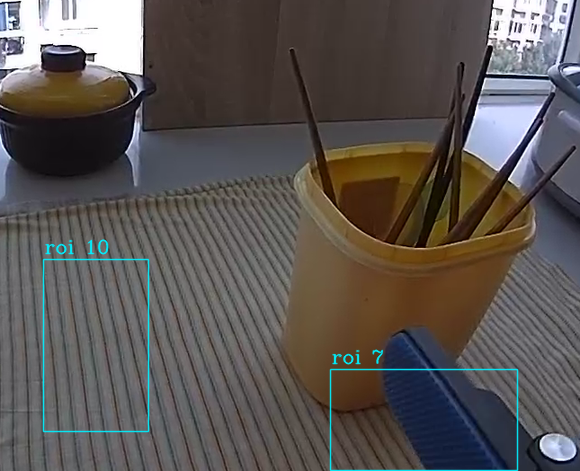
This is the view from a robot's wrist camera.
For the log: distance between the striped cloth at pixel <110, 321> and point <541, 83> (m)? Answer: About 1.044 metres
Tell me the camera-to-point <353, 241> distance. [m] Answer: About 0.279 metres
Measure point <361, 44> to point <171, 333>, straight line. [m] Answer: About 0.510 metres
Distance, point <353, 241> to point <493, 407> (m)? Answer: About 0.195 metres
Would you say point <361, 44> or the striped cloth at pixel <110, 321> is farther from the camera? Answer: Point <361, 44>
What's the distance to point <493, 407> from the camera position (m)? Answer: About 0.085 metres
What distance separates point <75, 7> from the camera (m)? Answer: About 0.644 metres
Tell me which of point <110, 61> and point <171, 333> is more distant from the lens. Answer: Point <110, 61>
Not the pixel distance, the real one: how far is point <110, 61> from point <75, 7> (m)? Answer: About 0.093 metres
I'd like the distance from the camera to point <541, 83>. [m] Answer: About 1.082 metres
